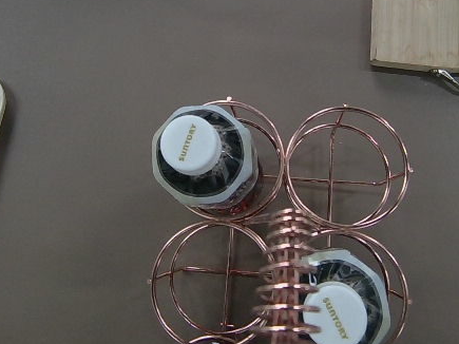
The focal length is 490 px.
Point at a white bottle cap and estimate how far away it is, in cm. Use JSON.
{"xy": [189, 140], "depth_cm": 26.2}
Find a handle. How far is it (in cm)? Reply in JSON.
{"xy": [437, 72], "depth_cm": 49.0}
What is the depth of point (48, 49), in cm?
48.7
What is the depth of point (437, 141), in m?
0.484
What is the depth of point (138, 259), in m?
0.447
